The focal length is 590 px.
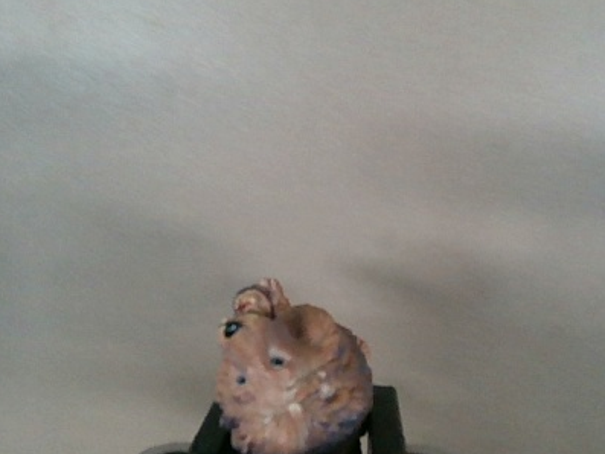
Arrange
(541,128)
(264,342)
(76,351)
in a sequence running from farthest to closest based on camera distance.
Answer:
(76,351)
(541,128)
(264,342)

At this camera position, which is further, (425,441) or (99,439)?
(99,439)

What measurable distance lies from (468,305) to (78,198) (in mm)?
166

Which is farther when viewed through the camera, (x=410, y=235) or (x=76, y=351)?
(x=76, y=351)

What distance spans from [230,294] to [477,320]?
0.102 m

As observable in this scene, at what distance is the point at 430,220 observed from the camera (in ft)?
0.756

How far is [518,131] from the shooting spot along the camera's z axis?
219mm

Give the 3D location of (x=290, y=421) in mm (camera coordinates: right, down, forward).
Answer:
(-2, 35, 108)

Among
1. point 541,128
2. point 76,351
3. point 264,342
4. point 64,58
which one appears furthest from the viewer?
point 76,351

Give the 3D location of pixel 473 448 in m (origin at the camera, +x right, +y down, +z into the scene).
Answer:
(0.072, 0.094, 0.246)

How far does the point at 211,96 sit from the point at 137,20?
0.132 ft

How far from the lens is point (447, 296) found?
0.235 metres

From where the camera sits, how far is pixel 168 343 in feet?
0.843

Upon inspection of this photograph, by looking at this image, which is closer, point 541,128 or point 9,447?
point 541,128

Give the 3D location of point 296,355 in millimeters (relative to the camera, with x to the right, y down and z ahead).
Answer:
(-1, 24, 112)

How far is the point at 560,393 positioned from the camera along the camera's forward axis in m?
0.236

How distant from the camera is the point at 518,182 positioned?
8.76 inches

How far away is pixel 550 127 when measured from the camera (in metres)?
0.217

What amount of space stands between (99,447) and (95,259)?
3.42 inches

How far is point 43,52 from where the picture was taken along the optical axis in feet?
0.786

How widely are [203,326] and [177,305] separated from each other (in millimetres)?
14

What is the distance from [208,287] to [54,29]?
0.119m

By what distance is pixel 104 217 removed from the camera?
9.83 inches
